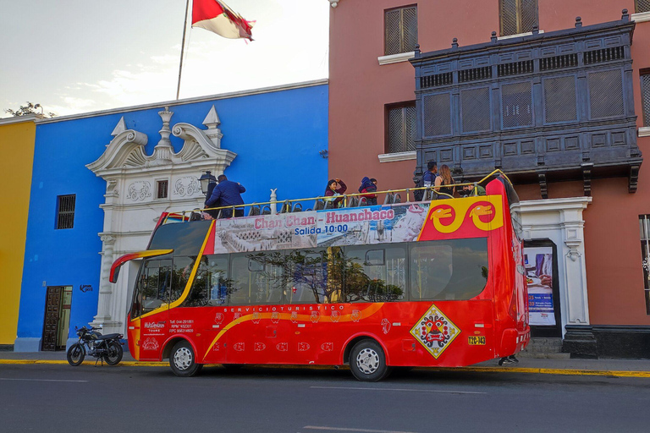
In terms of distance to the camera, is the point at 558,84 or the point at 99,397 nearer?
the point at 99,397

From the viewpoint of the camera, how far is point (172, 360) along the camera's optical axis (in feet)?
44.4

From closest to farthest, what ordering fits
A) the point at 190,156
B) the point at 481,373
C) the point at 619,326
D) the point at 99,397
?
the point at 99,397
the point at 481,373
the point at 619,326
the point at 190,156

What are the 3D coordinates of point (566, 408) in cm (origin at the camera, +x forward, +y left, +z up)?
(791, -316, -251)

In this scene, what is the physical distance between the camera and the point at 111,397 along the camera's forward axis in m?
9.69

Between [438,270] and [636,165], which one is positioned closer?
[438,270]

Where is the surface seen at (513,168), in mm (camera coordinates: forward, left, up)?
(15469, -4819, 1224)

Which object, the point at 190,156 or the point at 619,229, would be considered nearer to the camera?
the point at 619,229

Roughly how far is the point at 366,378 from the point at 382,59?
10.7 metres

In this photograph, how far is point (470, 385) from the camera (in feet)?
34.4

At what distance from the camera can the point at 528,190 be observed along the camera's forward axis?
1614 cm

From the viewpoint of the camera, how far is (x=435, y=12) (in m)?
18.2

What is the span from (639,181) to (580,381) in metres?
6.76

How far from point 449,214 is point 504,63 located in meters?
6.70

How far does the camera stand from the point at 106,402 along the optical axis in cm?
923

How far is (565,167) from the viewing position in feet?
48.9

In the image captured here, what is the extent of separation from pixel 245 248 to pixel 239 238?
0.26m

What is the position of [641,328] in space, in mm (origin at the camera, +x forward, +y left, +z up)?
(14805, -7762, -2746)

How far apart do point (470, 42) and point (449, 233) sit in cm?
876

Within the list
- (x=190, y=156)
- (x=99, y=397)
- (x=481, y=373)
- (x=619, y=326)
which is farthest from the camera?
(x=190, y=156)

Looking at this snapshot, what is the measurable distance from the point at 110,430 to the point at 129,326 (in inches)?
291

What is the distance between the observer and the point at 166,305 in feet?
45.0

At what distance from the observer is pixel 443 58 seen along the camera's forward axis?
16.7 meters
